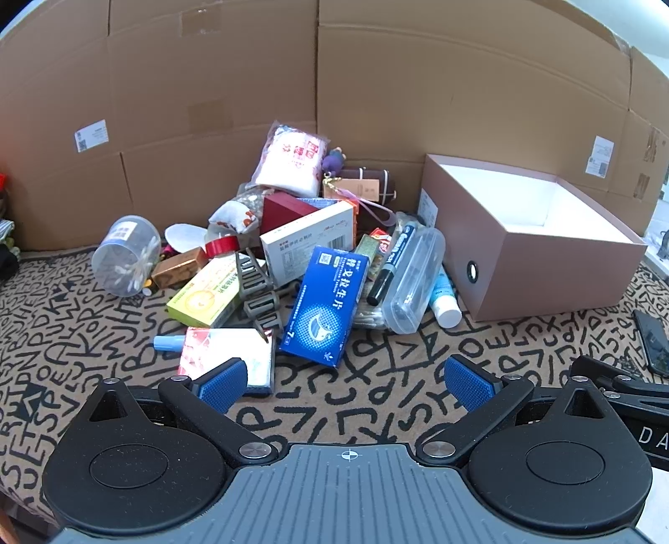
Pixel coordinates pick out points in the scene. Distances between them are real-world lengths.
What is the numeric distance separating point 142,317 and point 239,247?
0.163 m

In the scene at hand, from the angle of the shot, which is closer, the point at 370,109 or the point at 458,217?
the point at 458,217

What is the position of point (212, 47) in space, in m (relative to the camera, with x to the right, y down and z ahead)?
(-0.199, -0.349, 0.331)

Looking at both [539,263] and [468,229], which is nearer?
[539,263]

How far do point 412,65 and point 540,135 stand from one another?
0.912 ft

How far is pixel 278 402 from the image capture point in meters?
0.256

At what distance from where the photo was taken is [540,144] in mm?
465

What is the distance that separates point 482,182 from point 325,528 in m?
0.574

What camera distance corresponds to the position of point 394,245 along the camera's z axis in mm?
379

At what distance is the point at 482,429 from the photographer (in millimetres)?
67

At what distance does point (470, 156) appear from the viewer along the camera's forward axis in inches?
18.89

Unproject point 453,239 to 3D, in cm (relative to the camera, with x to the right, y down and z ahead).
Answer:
(14.0, -6.0, 39.5)

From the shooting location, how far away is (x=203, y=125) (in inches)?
15.86

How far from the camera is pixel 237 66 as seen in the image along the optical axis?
35.9 centimetres

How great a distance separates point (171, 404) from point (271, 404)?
18.9 centimetres

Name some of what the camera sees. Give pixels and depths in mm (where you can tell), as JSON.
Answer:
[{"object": "white-capped tube", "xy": [443, 298], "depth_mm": 339}, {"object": "blue medicine box", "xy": [325, 306], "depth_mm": 292}, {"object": "open pink box", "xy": [540, 268], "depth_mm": 300}, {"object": "clear jar", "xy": [126, 255]}, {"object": "red-and-white packet", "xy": [226, 352]}, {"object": "clear case", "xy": [416, 281]}]

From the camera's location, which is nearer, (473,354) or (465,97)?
(473,354)

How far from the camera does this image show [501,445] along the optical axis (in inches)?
2.29
